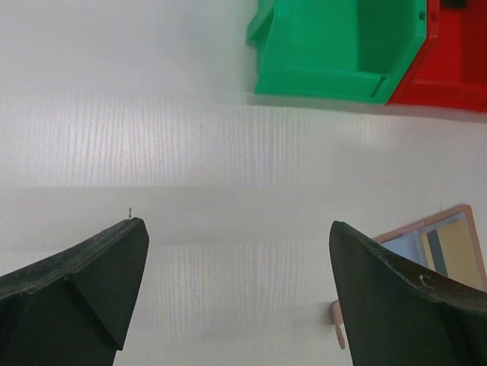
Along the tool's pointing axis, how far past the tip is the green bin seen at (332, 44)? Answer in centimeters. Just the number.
23.0
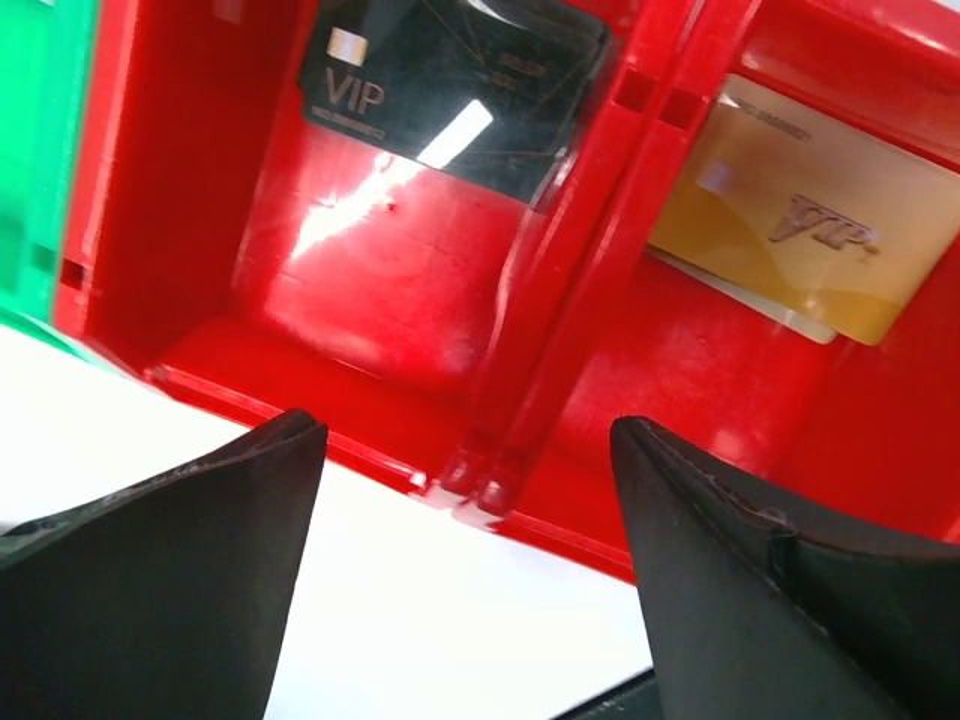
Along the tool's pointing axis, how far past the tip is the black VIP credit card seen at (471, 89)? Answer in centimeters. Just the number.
10.6
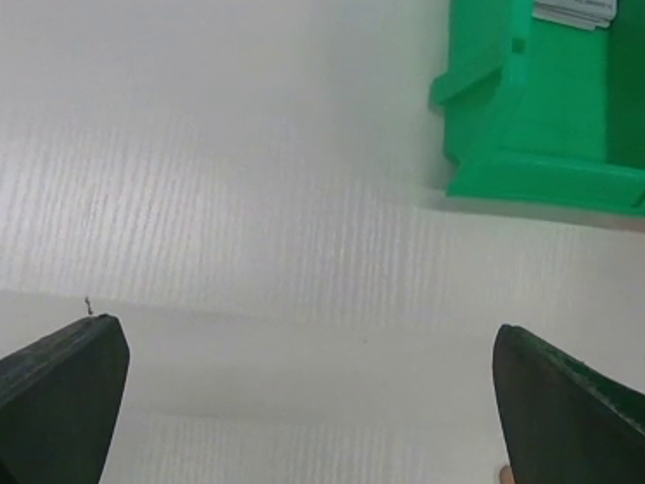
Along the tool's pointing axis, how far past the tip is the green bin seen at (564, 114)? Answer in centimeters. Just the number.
21.5
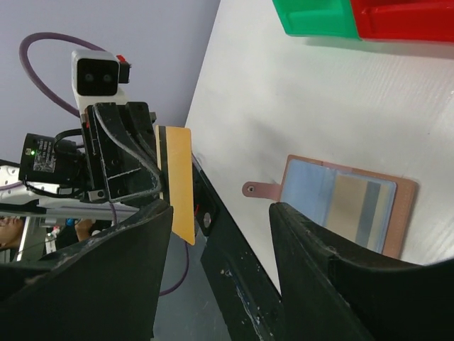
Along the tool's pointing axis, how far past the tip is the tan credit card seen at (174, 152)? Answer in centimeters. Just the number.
6.1
